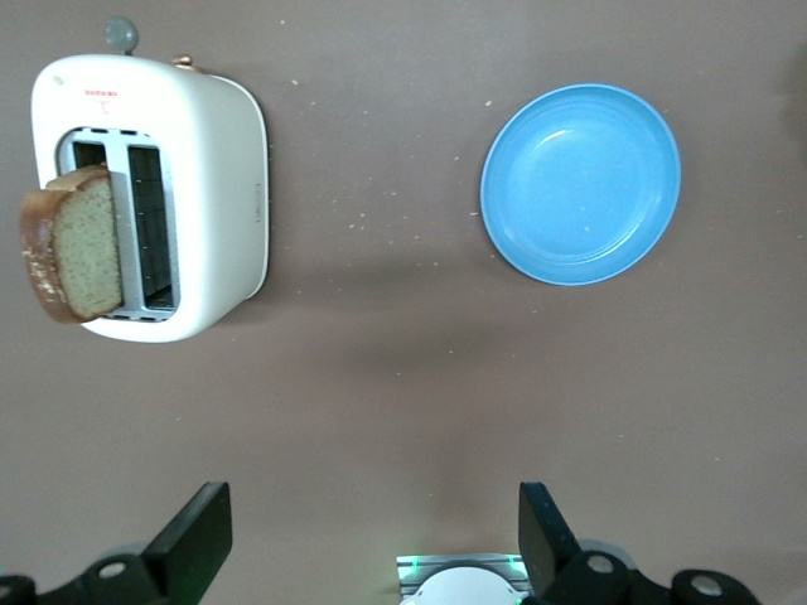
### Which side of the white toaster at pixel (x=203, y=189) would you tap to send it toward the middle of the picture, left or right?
Left.

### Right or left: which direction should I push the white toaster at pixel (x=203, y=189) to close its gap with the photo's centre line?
Right.

